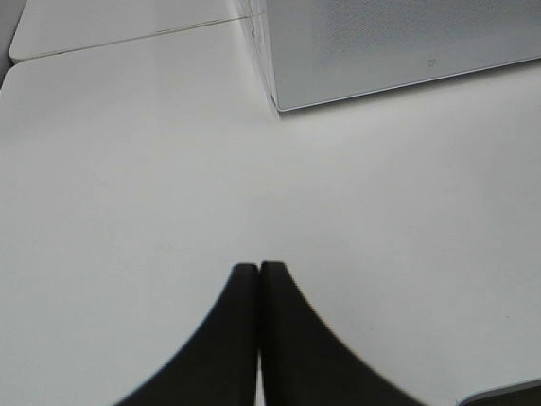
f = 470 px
Input: Tell me the distance from the camera to the spot at (286, 61).
A. 46.9 cm
B. 22.6 cm
C. 5.2 cm
D. 10.9 cm
Output: A.
Input: closest to cam between the spot at (131, 8) and the spot at (235, 214)?
A. the spot at (235, 214)
B. the spot at (131, 8)
Output: A.
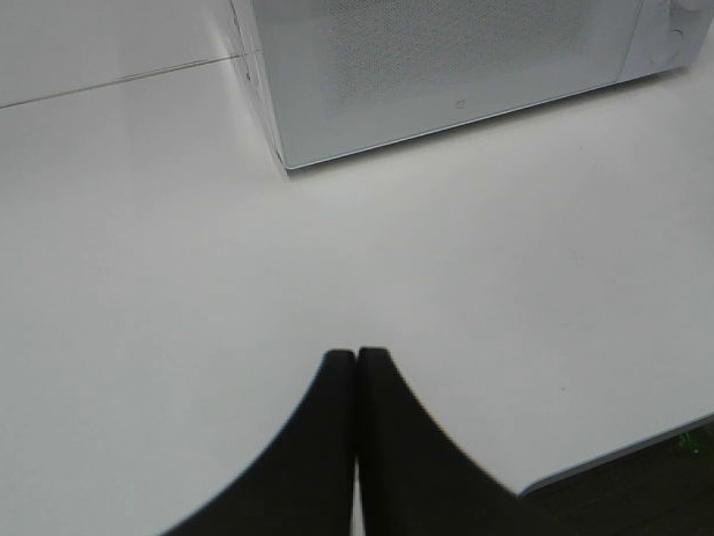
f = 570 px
Input: Tell me the distance from the camera to the spot at (479, 149).
A. 101.8 cm
B. 54.7 cm
C. 189.7 cm
D. 353.3 cm
Output: B.
Input: closest to cam between the spot at (399, 487) and the spot at (76, 107)?
A. the spot at (399, 487)
B. the spot at (76, 107)
Output: A.
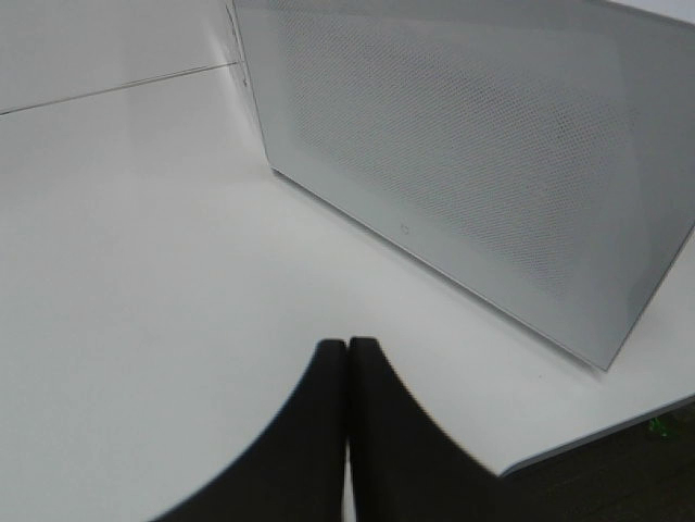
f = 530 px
Input: Tell me the distance from the camera to the spot at (209, 185).
A. 168.0 cm
B. 54.8 cm
C. 96.0 cm
D. 31.3 cm
Output: B.
Input: closest to cam between the spot at (497, 190) and the spot at (136, 107)?
A. the spot at (136, 107)
B. the spot at (497, 190)
Output: B.
